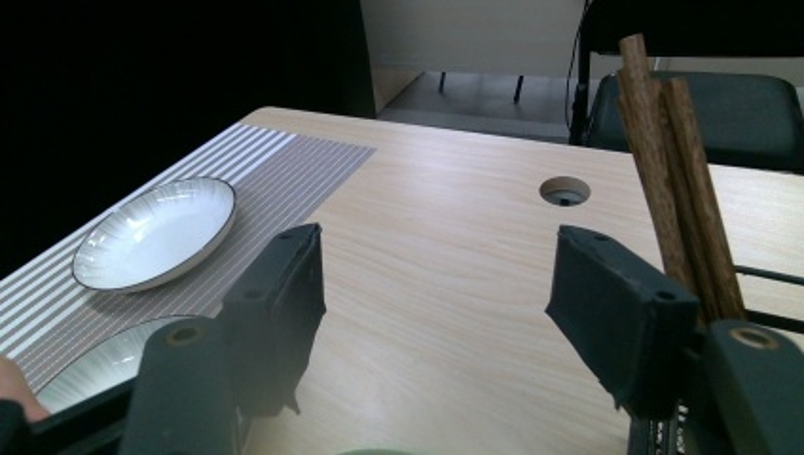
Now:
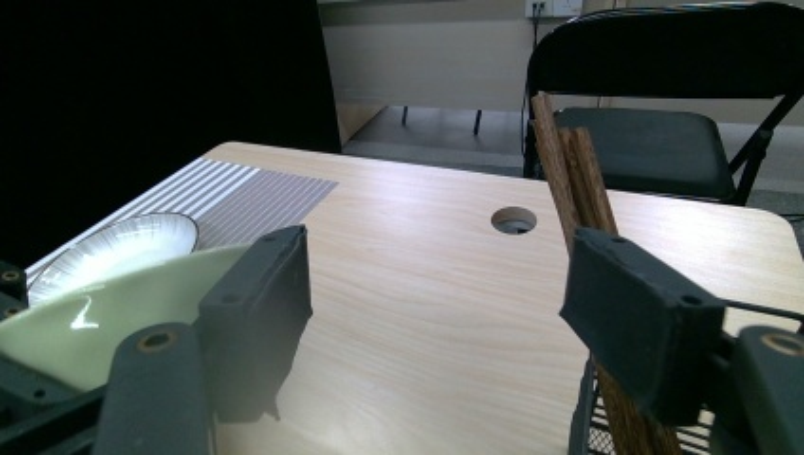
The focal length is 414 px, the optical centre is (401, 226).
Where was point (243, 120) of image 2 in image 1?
[279, 87]
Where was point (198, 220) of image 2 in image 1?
[235, 186]
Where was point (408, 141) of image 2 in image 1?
[445, 108]
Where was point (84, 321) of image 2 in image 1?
moved
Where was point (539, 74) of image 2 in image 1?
[593, 34]
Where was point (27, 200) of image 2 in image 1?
[78, 165]
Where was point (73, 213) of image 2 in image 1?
[119, 178]
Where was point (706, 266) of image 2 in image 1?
[790, 246]
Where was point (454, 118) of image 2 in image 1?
[493, 85]
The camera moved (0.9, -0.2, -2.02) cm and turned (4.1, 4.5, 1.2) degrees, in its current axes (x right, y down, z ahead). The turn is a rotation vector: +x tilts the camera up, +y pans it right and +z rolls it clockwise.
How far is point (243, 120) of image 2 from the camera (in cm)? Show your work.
In image 1: (279, 87)
Lens distortion: small
With the camera's turn undone = (279, 87) rotated by (-4.1, -4.5, -1.2) degrees = (243, 119)
Parallax in y = 119 - 120 = -1 px, too small to triangulate
Depth by eye ≈ 179.4 cm
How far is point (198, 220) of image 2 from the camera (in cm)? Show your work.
In image 1: (235, 186)
Lens distortion: small
With the camera's turn undone = (235, 186) rotated by (-4.1, -4.5, -1.2) degrees = (196, 219)
Parallax in x = 196 - 198 = -2 px, too small to triangulate
Depth by eye ≈ 55.2 cm
